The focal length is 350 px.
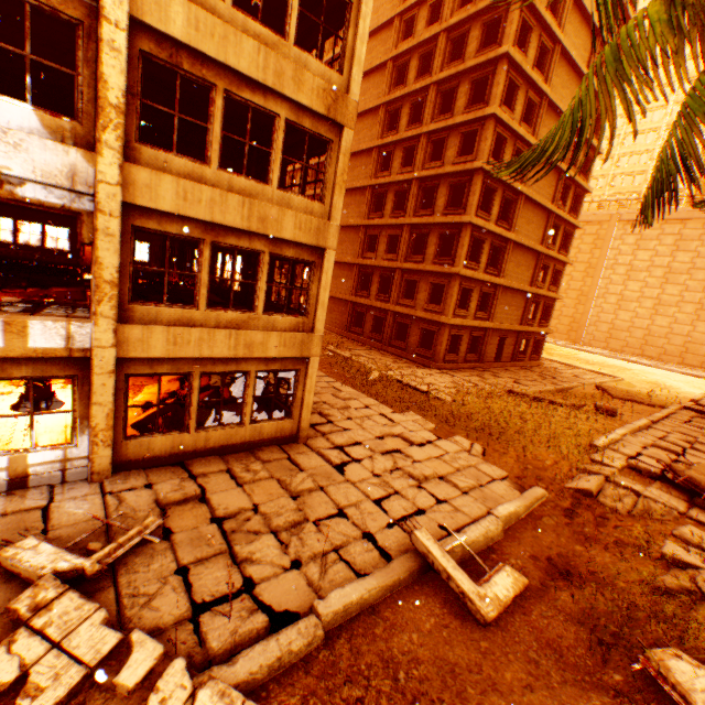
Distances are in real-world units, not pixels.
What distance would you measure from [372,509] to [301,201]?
24.8ft

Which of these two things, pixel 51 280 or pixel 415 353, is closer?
pixel 51 280

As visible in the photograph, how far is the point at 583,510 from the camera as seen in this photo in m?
9.29

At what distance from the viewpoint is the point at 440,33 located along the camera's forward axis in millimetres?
23109

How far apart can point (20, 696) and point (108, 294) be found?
18.7ft

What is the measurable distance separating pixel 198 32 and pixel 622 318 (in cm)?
5734

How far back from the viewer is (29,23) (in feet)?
17.9

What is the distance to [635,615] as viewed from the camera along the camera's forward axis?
6141 mm

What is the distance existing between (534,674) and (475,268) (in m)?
21.4

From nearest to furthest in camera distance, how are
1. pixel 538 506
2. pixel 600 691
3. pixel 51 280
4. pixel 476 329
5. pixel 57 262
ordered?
1. pixel 600 691
2. pixel 538 506
3. pixel 51 280
4. pixel 57 262
5. pixel 476 329

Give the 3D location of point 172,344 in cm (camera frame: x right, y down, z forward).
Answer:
(-393, -18, 768)

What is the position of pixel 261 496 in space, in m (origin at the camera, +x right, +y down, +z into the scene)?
(-2.00, 3.17, 7.77)

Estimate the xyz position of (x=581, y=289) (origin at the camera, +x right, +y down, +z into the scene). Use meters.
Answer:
(33.64, -9.32, 51.88)

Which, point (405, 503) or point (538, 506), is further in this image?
point (538, 506)

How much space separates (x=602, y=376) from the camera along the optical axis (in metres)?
32.1

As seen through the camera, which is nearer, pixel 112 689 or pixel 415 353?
pixel 112 689

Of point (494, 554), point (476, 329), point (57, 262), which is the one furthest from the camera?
point (476, 329)

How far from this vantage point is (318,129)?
8.59 meters

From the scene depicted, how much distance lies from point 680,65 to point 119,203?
25.5 feet

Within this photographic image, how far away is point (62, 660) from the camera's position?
13.1 feet

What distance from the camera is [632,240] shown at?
155 ft

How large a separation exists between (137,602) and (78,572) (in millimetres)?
949

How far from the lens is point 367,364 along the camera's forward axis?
20.7 metres
